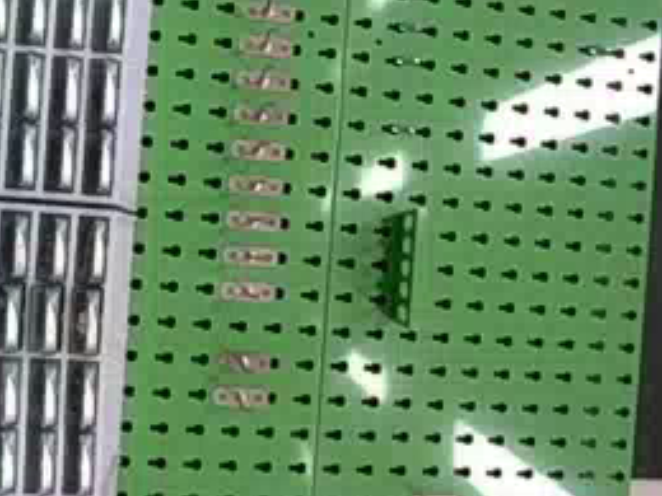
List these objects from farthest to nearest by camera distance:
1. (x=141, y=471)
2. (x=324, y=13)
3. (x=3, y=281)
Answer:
(x=324, y=13) > (x=141, y=471) > (x=3, y=281)

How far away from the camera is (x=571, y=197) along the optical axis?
877 millimetres

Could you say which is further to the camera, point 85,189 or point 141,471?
point 141,471

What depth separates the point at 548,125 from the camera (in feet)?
2.853

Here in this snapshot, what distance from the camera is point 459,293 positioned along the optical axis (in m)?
0.840

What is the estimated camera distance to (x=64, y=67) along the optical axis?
578 millimetres

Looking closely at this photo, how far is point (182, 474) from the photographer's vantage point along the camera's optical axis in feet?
2.477

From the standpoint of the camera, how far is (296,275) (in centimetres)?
78.8

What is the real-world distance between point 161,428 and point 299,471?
209mm

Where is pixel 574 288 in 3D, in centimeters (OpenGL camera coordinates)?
(36.3, -6.2, -87.9)

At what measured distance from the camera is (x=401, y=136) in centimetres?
82.0

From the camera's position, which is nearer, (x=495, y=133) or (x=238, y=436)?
(x=238, y=436)

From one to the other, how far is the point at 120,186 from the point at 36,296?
0.154 m

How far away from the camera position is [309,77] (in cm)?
79.0

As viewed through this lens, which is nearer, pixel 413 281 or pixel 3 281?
pixel 3 281

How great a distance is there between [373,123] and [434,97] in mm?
100

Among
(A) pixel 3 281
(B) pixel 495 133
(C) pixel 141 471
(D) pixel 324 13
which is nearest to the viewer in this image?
(A) pixel 3 281

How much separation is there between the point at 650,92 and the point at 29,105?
0.891 meters

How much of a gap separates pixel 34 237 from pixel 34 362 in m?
0.137

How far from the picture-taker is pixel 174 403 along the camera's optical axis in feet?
2.466

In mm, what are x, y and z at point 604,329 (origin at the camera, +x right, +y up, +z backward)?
(412, -124, -890)

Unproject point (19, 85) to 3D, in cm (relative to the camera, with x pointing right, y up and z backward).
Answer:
(-34.3, 18.1, -56.7)

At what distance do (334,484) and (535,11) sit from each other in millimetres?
764
